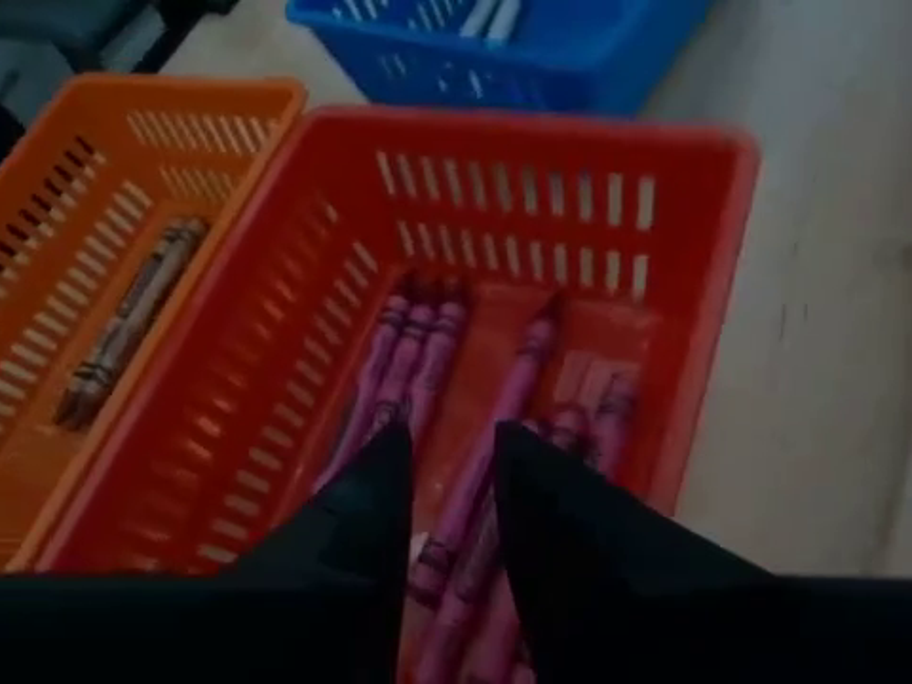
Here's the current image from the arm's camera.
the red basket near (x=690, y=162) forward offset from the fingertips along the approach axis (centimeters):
3.6
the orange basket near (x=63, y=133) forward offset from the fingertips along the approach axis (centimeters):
14.0
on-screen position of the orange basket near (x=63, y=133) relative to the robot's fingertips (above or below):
above
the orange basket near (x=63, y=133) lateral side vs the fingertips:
left
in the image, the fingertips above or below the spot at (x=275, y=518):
above
